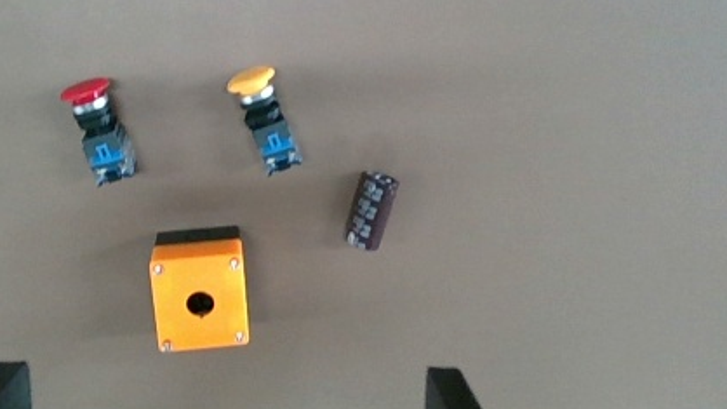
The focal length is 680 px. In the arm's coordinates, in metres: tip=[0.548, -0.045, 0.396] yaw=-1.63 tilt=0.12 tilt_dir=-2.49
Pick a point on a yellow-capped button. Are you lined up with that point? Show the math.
Yellow-capped button: pixel (249, 82)
Going straight down, the gripper lands at: (220, 110)
Gap right in the image ≈ 0.022 m
Gap up in the image ≈ 0.026 m
Image right, in the arm's axes = (cos(yaw), sin(yaw)) = (cos(-1.63), sin(-1.63)) = (-0.059, -0.998)
Image up, in the arm's axes = (-sin(yaw), cos(yaw)) = (0.998, -0.059)
Move = gap right × image right + gap up × image up = 0.022 × (-0.059, -0.998) + 0.026 × (0.998, -0.059) = (0.025, -0.023) m
Target = tip + move = (0.548, -0.045) + (0.025, -0.023) = (0.573, -0.068) m
Length of the move = √(0.025² + (-0.023)²) = 0.034 m
Lined up (within 0.02 m)? 0.034 ≥ 0.02, so no
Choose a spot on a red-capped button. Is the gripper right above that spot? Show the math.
Red-capped button: pixel (84, 93)
Going straight down, the gripper lands at: (220, 110)
Gap right in the image ≈ -0.102 m
Gap up in the image ≈ 0.022 m
Image right, in the arm's axes = (cos(yaw), sin(yaw)) = (cos(-1.63), sin(-1.63)) = (-0.059, -0.998)
Image up, in the arm's axes = (-sin(yaw), cos(yaw)) = (0.998, -0.059)
Move = gap right × image right + gap up × image up = -0.102 × (-0.059, -0.998) + 0.022 × (0.998, -0.059) = (0.028, 0.100) m
Target = tip + move = (0.548, -0.045) + (0.028, 0.100) = (0.576, 0.055) m
Length of the move = √(0.028² + 0.100²) = 0.104 m
Lined up (within 0.02 m)? 0.104 ≥ 0.02, so no
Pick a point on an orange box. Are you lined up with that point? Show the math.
Orange box: pixel (195, 270)
Going straight down, the gripper lands at: (220, 110)
Gap right in the image ≈ -0.024 m
Gap up in the image ≈ -0.115 m
Image right, in the arm's axes = (cos(yaw), sin(yaw)) = (cos(-1.63), sin(-1.63)) = (-0.059, -0.998)
Image up, in the arm's axes = (-sin(yaw), cos(yaw)) = (0.998, -0.059)
Move = gap right × image right + gap up × image up = -0.024 × (-0.059, -0.998) + (-0.115) × (0.998, -0.059) = (-0.113, 0.031) m
Target = tip + move = (0.548, -0.045) + (-0.113, 0.031) = (0.435, -0.014) m
Length of the move = √((-0.113)² + 0.031²) = 0.117 m
Lined up (within 0.02 m)? 0.117 ≥ 0.02, so no
